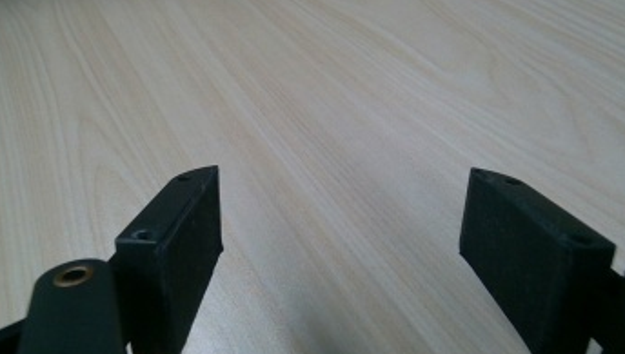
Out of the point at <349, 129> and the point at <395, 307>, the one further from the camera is the point at <349, 129>.
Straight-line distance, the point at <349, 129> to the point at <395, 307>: 7.8cm.
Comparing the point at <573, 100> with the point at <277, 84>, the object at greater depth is the point at <277, 84>.
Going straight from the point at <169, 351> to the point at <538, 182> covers 13.9cm.
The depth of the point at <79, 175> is 18.3cm.
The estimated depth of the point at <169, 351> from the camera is 7.0cm.
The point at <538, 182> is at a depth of 14.9cm.
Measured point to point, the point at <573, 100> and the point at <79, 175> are 22.3cm apart.
